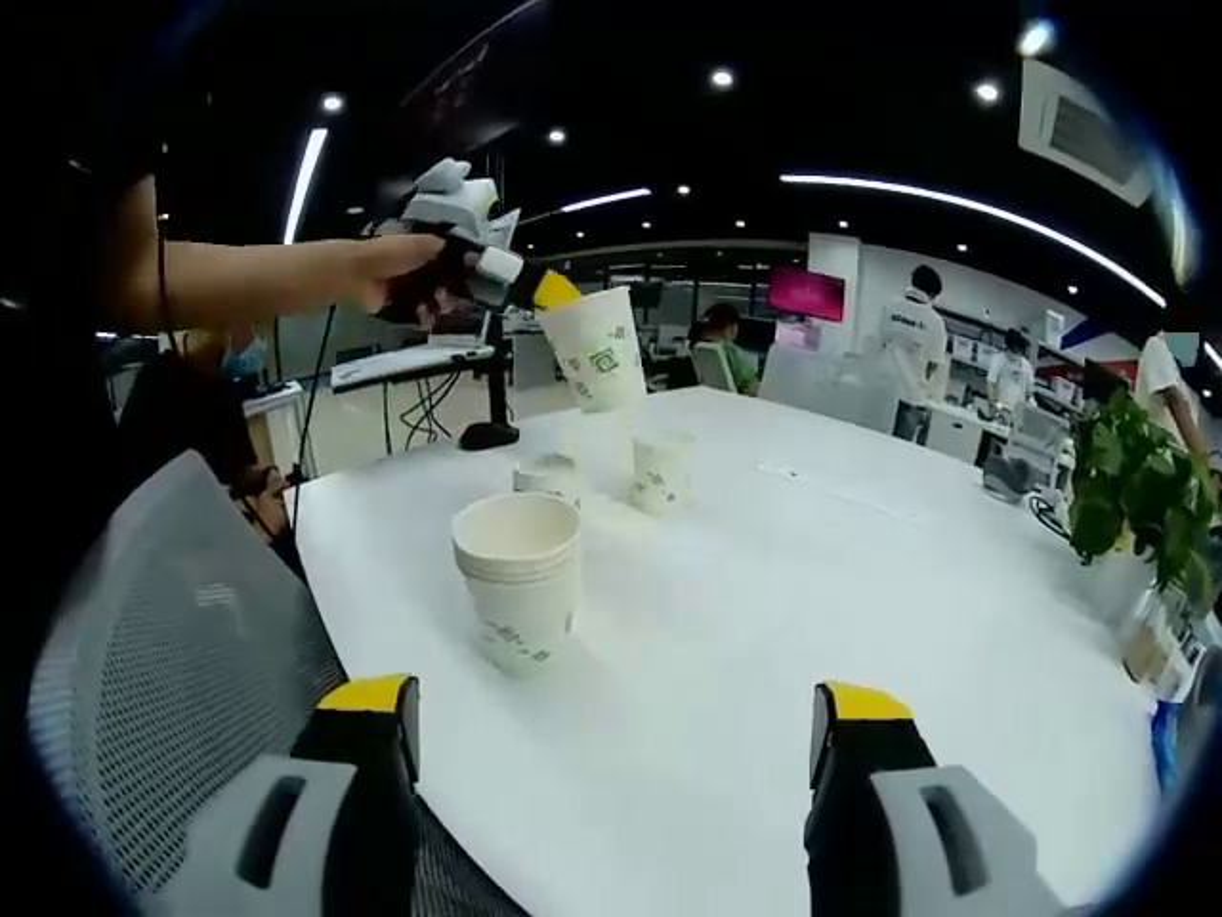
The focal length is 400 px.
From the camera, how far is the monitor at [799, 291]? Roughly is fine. 8 ft
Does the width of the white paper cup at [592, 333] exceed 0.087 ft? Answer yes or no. yes
